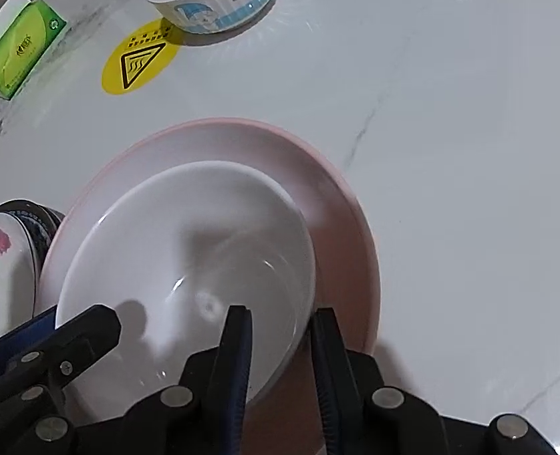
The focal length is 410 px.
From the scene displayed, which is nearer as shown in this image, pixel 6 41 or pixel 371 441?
pixel 371 441

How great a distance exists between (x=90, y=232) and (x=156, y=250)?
31 mm

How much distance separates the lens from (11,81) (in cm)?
43.0

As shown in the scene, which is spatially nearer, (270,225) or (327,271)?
(327,271)

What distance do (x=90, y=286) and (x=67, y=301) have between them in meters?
0.013

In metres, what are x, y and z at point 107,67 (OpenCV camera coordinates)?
(-0.175, -0.160, 0.368)

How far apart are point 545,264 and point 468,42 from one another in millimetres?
154

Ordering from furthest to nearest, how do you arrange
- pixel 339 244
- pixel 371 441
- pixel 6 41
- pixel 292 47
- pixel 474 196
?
pixel 6 41 → pixel 292 47 → pixel 474 196 → pixel 339 244 → pixel 371 441

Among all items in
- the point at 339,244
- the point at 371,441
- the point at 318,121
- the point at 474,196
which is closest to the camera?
the point at 371,441

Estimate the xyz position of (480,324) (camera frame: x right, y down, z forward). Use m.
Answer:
(0.095, 0.047, 0.175)

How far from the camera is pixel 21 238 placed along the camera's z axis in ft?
0.878

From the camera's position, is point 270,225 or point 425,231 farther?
point 425,231

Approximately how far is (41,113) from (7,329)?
0.798 ft

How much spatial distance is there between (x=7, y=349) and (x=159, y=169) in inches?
3.97

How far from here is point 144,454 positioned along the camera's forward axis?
6.2 cm

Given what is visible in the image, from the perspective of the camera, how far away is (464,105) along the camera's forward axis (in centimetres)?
21.9

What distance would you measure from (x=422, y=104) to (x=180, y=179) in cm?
15.1

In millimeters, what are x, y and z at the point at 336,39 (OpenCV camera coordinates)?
(41, -135, 272)

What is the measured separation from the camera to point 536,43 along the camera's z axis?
215mm

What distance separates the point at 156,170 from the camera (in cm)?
17.3

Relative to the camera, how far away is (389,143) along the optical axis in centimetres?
22.7

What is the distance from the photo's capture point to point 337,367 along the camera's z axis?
0.093 metres

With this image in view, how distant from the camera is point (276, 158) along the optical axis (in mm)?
153
